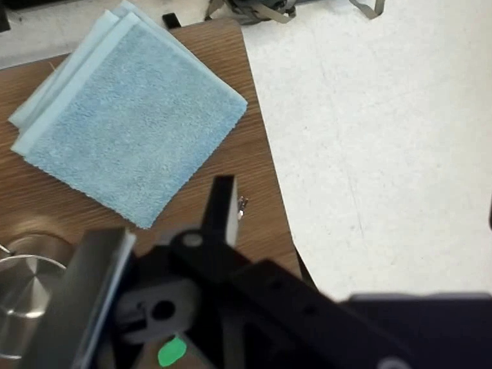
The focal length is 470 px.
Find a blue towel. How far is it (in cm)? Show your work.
Position in the image: (143, 113)
Edge pixels: (78, 189), (189, 52)
Apparent span = √((189 - 78)² + (189 - 52)²) = 176 px
Real span ≈ 17.1 cm
Distance = focal length × real span / apparent span = 470 × 17.1 / 176 = 45.7 cm
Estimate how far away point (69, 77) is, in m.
0.440
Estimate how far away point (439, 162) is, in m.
1.443
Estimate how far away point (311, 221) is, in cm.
134.2
